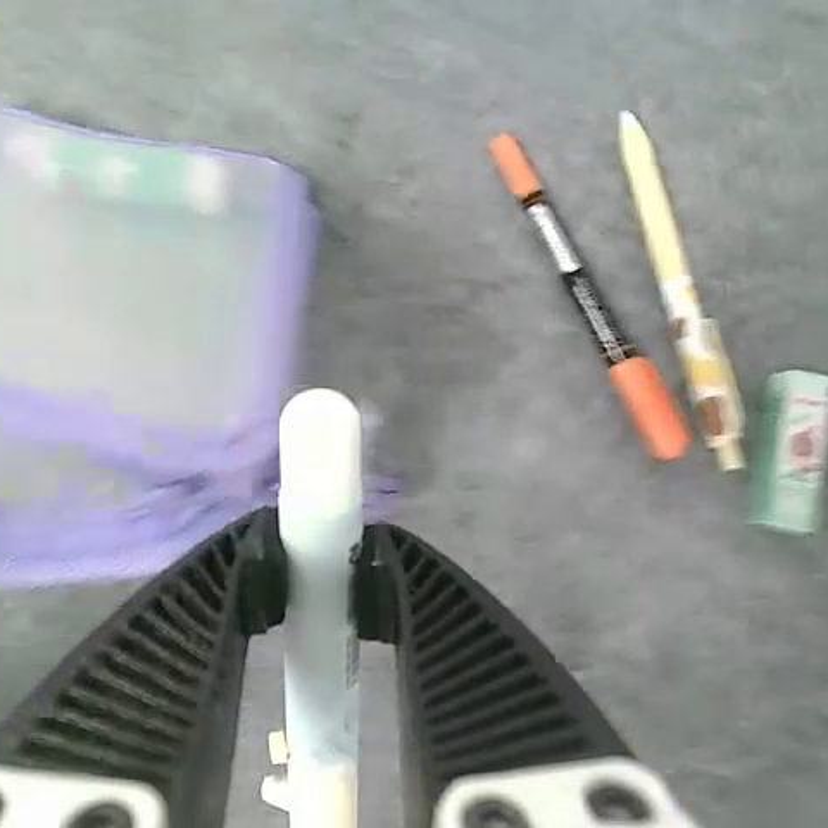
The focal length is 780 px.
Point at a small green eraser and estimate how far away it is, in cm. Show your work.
Location: (794, 449)
Edges: (782, 530), (801, 369)
Apparent size = sqrt((801 - 782)**2 + (530 - 369)**2) = 162 px
True size ~ 6.0 cm
Distance from the camera = focal length * true size / apparent size = 780 * 6.0 / 162 = 28.9 cm
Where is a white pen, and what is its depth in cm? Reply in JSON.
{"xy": [323, 468], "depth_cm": 11.9}
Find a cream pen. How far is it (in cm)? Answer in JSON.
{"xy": [673, 285], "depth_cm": 30.0}
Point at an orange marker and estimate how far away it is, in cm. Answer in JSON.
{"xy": [587, 318], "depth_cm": 30.4}
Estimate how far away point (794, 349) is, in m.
0.305
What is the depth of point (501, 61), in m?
0.318
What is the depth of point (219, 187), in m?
0.314
